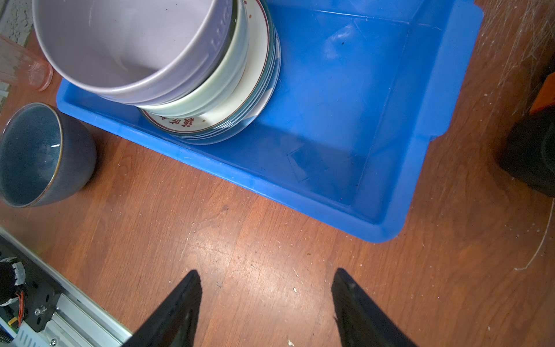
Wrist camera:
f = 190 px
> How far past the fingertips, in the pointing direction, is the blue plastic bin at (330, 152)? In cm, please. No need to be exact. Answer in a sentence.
The approach depth from the fingertips to the blue plastic bin at (330, 152) is about 15 centimetres.
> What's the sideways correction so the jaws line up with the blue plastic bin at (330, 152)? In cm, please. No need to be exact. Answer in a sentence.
With respect to the gripper tips, the lateral displacement of the blue plastic bin at (330, 152) is 8 centimetres right.
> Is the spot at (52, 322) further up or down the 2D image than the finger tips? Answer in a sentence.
In the 2D image, the spot at (52, 322) appears further down.
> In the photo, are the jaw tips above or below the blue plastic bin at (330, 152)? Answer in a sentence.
The jaw tips appear below the blue plastic bin at (330, 152) in the photo.
